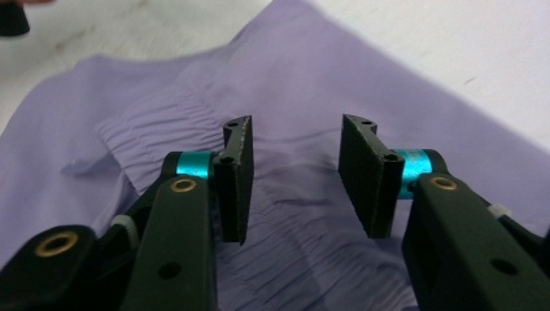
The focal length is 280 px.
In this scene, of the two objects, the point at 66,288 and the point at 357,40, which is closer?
the point at 66,288

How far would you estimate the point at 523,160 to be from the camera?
0.125 m

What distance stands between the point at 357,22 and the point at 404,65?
0.149ft

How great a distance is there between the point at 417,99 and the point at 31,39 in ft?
0.893

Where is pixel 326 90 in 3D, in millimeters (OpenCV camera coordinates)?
(28, -35, 151)

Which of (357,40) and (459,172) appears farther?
(357,40)

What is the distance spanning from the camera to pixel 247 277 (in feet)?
0.327

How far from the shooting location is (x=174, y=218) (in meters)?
0.061

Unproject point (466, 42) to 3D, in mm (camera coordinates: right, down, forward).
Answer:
(111, -66, 163)

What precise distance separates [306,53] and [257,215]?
0.335ft

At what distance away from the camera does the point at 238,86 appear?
156mm

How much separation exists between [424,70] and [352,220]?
0.101 metres

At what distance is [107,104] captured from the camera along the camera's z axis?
0.526 feet

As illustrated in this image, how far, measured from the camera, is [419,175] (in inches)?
2.85

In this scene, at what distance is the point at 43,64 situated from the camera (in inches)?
7.77

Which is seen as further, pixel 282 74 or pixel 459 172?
pixel 282 74

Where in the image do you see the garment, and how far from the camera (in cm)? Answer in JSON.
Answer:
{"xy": [273, 214], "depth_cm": 11.1}

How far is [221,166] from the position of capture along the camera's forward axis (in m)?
0.077
